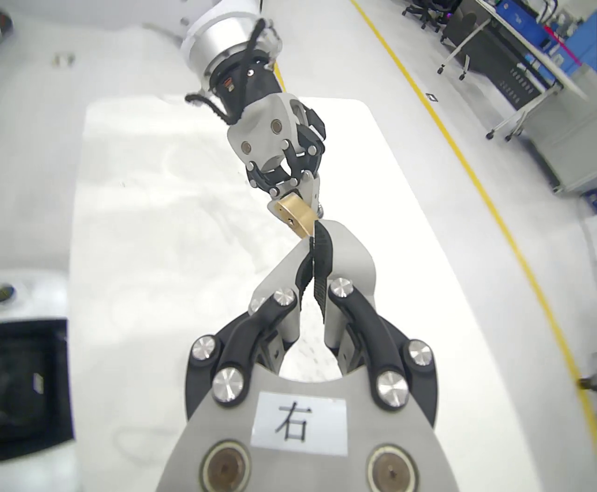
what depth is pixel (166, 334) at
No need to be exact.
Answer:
The distance from the camera to pixel (166, 334) is 0.27 m.
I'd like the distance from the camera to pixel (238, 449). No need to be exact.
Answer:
The z-distance from the camera to pixel (238, 449) is 0.05 m.
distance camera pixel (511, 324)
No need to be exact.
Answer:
In this image, the depth of pixel (511, 324) is roughly 1.31 m.
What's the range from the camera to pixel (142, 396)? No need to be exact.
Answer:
By my estimate, pixel (142, 396) is 0.24 m from the camera.
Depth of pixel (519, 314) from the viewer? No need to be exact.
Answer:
The camera sees pixel (519, 314) at a depth of 1.37 m.
